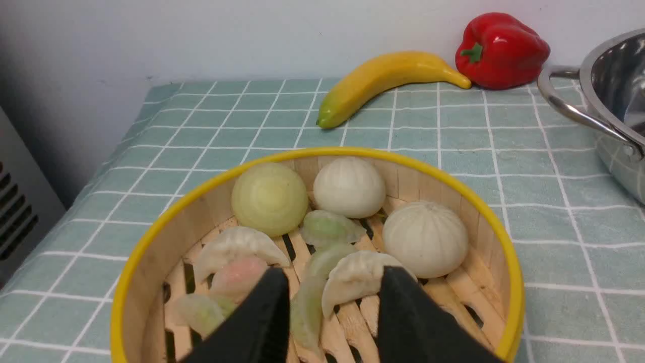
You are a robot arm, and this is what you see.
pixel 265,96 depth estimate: 53.6 cm
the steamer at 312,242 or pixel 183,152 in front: The steamer at 312,242
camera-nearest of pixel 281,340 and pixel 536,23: Pixel 281,340
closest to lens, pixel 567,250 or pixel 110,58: Pixel 567,250
